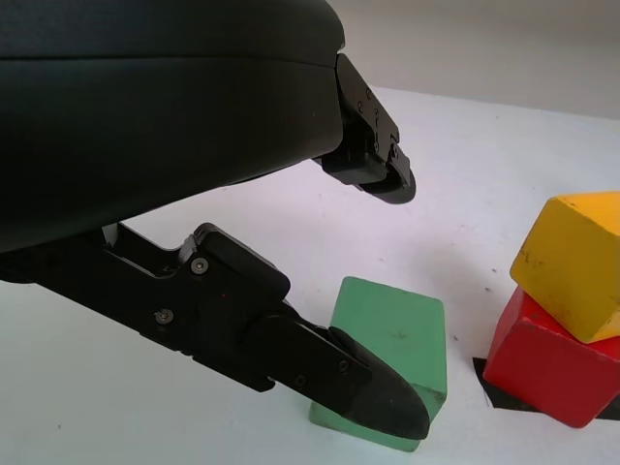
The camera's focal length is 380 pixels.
Input: From the camera, how far is the point at (310,311)? (Unit: mm)
Output: It's roughly 215 millimeters from the lens.
Input: How far does the camera sit from the point at (296,297)? (Unit: mm)
Output: Estimated at 220 millimeters.
Input: Give an estimate of the distance between the point at (310,311) and the point at (296,297). (Unit: mm)
Output: It comes to 12 millimeters.
